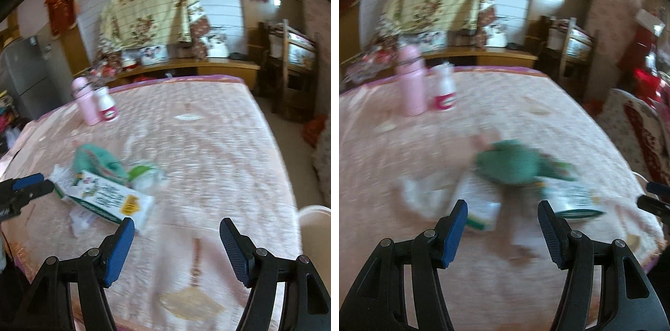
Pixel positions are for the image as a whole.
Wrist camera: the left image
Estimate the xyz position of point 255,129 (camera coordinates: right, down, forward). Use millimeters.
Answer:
(197, -85, 305)

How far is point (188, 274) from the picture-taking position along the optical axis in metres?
0.148

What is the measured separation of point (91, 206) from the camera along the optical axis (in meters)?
0.184

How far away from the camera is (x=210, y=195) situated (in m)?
0.218

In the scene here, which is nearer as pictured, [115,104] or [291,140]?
[115,104]

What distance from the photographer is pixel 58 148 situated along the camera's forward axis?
0.431 metres

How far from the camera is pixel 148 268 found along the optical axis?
16.2cm

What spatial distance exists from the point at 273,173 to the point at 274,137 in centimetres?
93.7

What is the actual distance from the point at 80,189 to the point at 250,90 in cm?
155.4

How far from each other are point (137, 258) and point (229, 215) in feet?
0.441

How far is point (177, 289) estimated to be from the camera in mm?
138

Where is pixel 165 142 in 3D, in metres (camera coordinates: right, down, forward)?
(-0.001, -0.047, 0.322)

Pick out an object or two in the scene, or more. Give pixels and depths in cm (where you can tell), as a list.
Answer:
- pink flask [85,102]: 40.7 cm
- white bin [326,244]
- white jar [107,104]: 41.1 cm
- pink quilted bed [211,152]: 27.6 cm

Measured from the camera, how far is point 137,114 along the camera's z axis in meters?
0.441

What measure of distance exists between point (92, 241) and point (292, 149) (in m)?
1.160

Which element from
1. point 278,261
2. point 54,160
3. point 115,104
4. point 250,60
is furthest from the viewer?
point 250,60

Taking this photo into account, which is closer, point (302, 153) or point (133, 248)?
point (133, 248)

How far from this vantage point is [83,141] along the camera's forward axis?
16.05 inches
